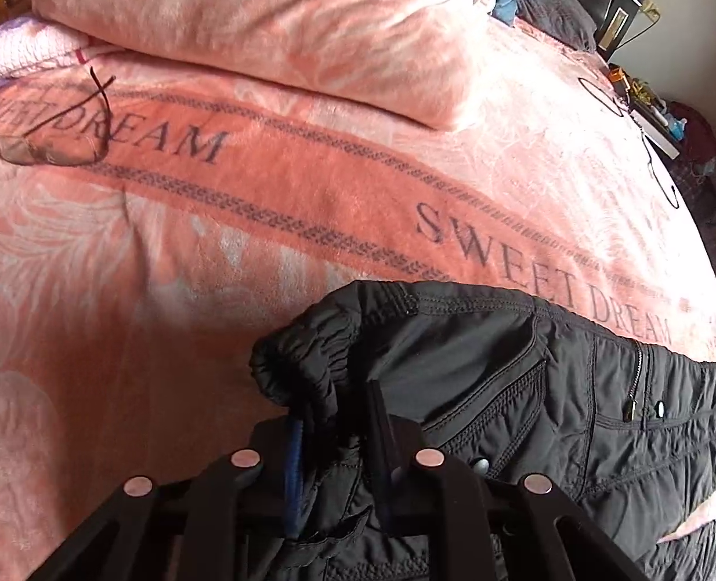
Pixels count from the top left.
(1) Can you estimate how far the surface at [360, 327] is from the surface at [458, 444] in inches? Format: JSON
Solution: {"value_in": 2.8}
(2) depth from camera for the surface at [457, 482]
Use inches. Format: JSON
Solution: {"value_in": 2.6}
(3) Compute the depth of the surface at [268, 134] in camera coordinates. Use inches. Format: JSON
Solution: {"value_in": 11.5}
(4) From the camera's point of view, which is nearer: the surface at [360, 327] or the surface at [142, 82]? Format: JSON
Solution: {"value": "surface at [360, 327]"}
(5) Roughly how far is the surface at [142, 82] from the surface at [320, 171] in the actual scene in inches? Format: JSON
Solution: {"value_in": 9.5}
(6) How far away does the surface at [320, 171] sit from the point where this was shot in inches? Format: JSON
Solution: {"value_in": 11.2}
